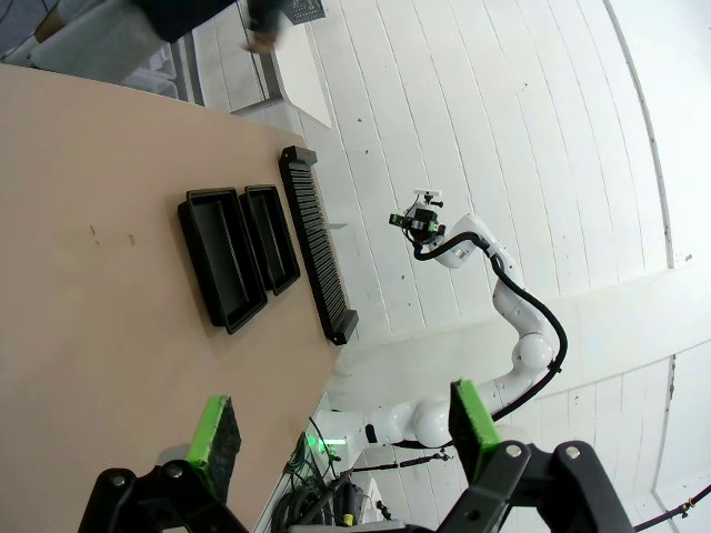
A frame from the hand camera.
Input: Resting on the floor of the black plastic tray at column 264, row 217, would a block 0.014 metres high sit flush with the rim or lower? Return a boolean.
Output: true
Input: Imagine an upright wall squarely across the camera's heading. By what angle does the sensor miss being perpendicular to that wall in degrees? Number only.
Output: 78
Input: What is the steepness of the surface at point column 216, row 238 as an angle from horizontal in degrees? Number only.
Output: 0
